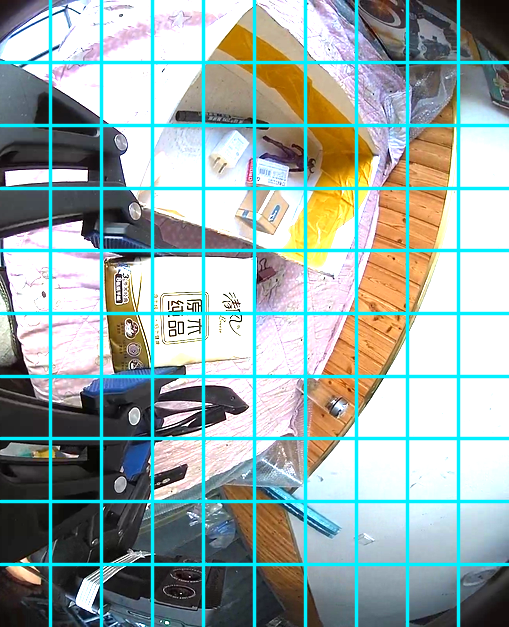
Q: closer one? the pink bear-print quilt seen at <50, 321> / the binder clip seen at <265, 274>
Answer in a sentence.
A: Weighing the pink bear-print quilt seen at <50, 321> against the binder clip seen at <265, 274> for camera distance, the nearer is the pink bear-print quilt.
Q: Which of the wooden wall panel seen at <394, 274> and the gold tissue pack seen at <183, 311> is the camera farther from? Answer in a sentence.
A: Depth comparison of the wooden wall panel seen at <394, 274> and the gold tissue pack seen at <183, 311>: the farther is the wooden wall panel.
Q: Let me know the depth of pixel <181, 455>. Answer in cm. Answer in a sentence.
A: Pixel <181, 455> has a depth from the camera of 52.1 centimetres.
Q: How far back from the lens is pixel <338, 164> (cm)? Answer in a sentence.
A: From the lens, pixel <338, 164> is about 32.9 centimetres away.
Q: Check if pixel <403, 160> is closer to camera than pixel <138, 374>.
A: no
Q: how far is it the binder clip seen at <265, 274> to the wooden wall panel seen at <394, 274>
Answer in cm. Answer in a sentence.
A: A string stretched from the binder clip seen at <265, 274> to the wooden wall panel seen at <394, 274> would measure 46.4 centimetres.
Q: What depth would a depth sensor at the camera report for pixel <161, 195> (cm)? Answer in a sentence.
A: Pixel <161, 195> sits 24.0 centimetres from the camera.
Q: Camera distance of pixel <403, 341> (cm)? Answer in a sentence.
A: Looking through the camera, pixel <403, 341> is about 61.2 centimetres away.
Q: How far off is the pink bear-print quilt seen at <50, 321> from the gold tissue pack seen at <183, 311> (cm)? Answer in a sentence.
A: The straight-line distance between the gold tissue pack seen at <183, 311> and the pink bear-print quilt seen at <50, 321> is 21.9 centimetres.
